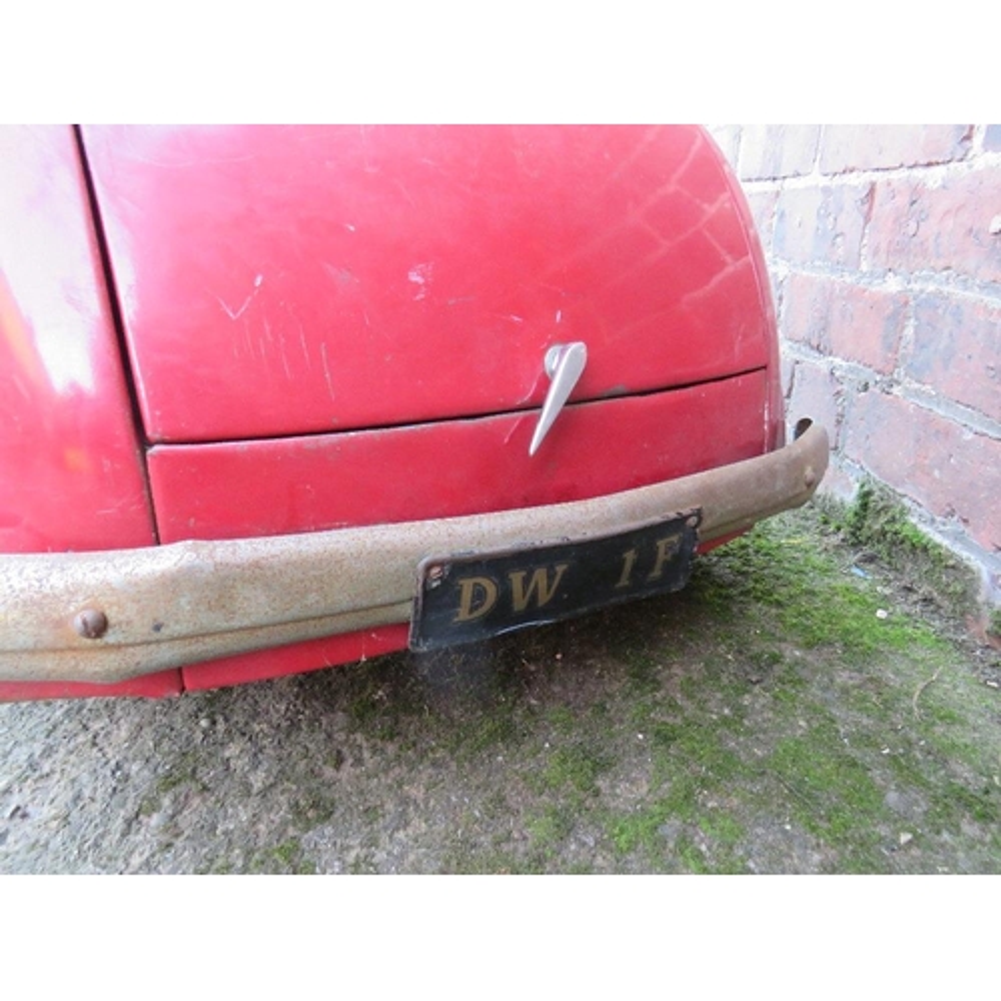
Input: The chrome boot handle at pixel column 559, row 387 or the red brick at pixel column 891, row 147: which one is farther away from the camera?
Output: the red brick
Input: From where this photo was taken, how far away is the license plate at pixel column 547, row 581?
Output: 68 centimeters
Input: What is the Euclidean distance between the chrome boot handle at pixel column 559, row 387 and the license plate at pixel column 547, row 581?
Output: 12 centimeters
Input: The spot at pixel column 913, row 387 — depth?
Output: 98 centimeters
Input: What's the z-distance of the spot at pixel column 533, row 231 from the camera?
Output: 68 centimeters
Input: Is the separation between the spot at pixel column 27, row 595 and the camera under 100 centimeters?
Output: yes
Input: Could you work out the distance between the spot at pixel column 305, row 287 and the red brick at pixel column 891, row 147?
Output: 63 centimeters
